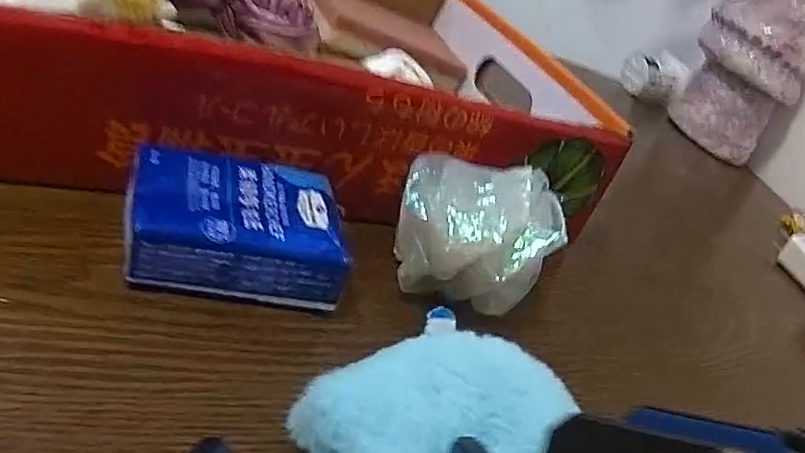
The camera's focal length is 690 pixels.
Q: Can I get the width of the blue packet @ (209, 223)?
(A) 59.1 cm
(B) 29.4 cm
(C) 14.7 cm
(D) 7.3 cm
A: D
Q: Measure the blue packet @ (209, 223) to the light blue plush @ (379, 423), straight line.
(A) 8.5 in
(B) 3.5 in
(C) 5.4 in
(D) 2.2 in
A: B
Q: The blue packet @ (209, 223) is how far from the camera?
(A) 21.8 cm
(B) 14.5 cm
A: A
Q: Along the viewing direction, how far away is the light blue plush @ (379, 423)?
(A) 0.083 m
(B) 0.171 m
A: B
